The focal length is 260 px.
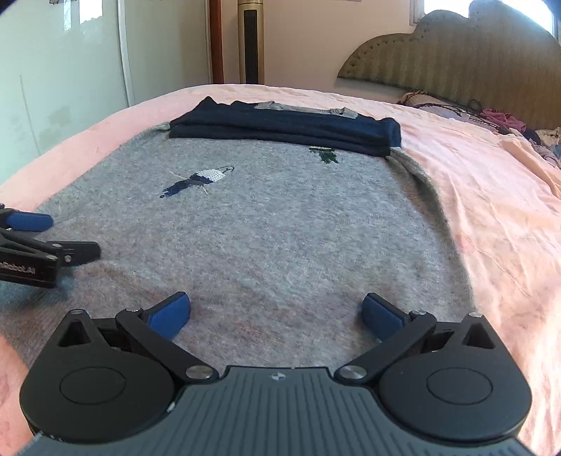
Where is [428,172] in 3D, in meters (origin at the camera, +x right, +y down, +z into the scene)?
(0.184, -0.078, 0.275)

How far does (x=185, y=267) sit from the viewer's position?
0.158 metres

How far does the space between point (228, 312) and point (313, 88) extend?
148.0 cm

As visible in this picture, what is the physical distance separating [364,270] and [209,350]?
0.105 meters

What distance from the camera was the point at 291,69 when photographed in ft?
4.157

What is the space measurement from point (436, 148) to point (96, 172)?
48.8cm

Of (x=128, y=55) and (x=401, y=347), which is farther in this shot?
(x=128, y=55)

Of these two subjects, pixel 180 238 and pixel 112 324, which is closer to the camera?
pixel 112 324

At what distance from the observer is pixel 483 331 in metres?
0.065

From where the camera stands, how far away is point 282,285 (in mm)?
150

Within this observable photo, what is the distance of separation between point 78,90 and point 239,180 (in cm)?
85.0

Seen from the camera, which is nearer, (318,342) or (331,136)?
(318,342)

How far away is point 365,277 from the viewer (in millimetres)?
156

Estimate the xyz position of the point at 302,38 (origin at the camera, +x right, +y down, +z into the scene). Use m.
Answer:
(0.138, -1.081, 1.125)

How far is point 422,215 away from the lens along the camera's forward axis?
0.206 meters

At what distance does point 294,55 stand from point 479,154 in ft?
4.071

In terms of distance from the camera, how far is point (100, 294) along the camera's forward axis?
0.452 feet

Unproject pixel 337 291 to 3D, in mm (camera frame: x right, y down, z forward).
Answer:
(35, 32, 148)

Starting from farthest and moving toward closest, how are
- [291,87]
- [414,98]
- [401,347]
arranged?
[291,87], [414,98], [401,347]

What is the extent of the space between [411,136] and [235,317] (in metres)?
0.422

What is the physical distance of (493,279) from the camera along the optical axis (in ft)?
0.474

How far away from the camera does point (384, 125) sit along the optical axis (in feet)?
1.184

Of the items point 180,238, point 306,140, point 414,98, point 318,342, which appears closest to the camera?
point 318,342
